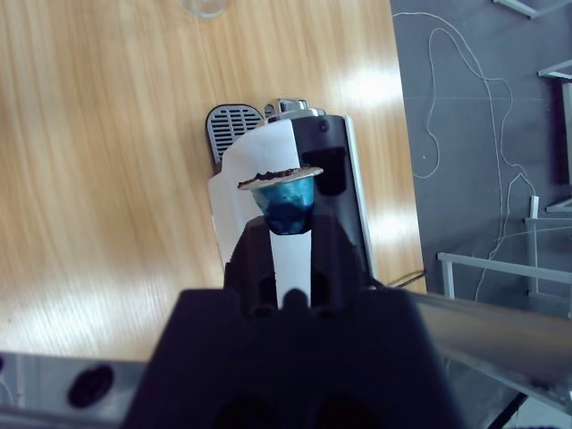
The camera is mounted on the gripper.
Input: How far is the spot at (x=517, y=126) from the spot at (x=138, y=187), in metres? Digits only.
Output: 2.984
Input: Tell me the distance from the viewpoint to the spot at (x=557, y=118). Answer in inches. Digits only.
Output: 103.9
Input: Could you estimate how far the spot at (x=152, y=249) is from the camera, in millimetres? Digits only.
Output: 341
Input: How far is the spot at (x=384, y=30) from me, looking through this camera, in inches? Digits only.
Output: 19.9
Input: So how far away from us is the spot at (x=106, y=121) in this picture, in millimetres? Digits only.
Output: 312
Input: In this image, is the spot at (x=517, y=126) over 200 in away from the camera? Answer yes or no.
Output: no
